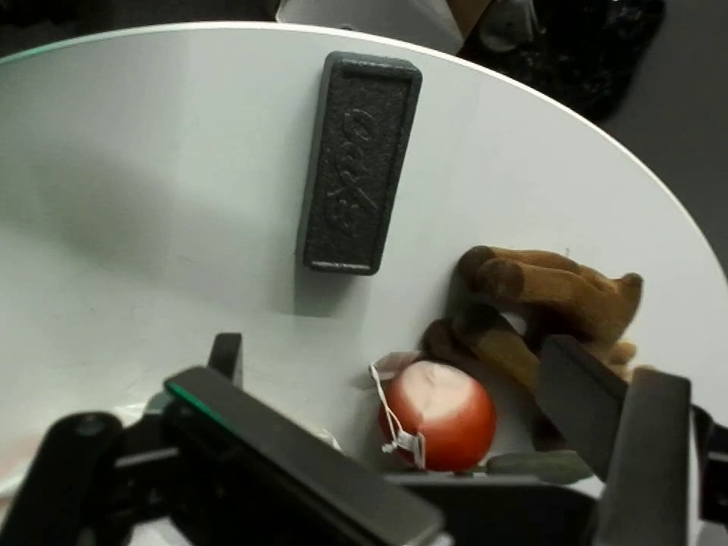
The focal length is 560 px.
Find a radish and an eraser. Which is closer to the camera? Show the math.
Radish: at (448, 428), depth ≈ 37.4 cm
Eraser: at (362, 164), depth ≈ 32.9 cm
Depths: 32.9 < 37.4
Closer to the camera: eraser
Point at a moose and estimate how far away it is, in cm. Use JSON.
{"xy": [570, 300], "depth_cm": 35.4}
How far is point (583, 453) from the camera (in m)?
0.140
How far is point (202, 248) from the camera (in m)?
0.376
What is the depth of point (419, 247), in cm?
39.1
